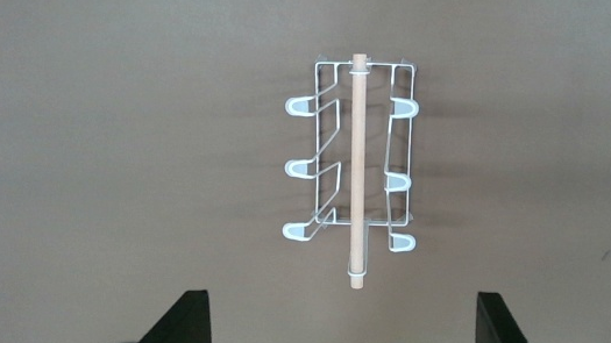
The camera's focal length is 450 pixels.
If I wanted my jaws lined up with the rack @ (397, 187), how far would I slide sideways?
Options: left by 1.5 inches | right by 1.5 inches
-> right by 1.5 inches
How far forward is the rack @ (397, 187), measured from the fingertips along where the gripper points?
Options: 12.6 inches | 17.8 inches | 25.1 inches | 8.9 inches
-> 12.6 inches
